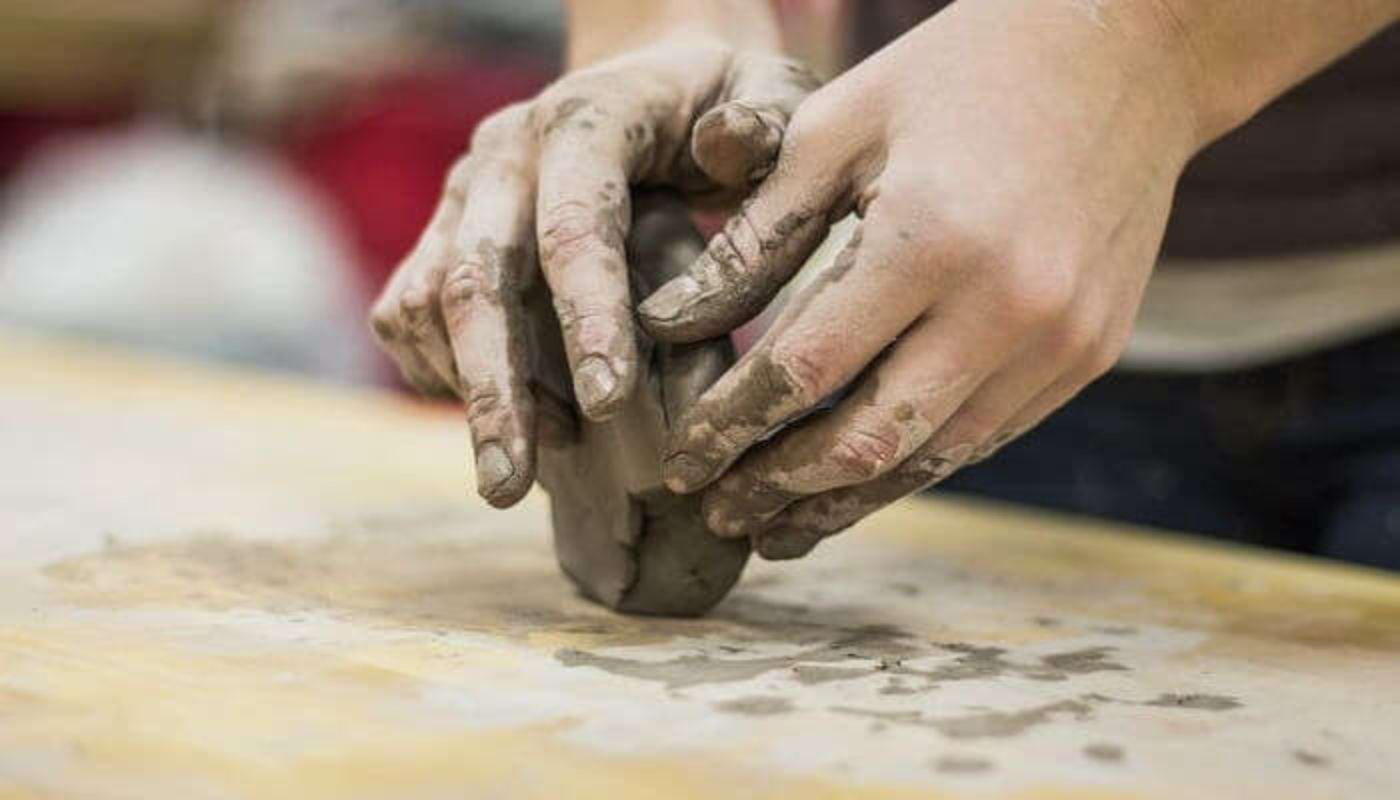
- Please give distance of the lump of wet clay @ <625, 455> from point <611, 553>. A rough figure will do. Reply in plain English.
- Straight line: 34 mm.
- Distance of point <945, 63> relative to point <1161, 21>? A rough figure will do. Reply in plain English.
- About 60 mm, straight-line.
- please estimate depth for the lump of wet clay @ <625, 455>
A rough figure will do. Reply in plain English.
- About 607 mm.
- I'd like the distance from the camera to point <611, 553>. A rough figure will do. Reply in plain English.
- Looks like 627 mm.
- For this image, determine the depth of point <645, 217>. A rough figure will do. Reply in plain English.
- The depth is 634 mm.
